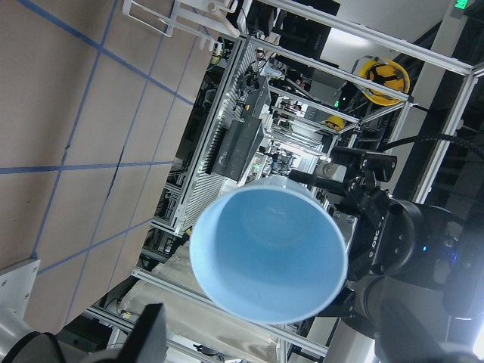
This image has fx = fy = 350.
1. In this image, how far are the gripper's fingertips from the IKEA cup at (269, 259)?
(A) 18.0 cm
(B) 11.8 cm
B
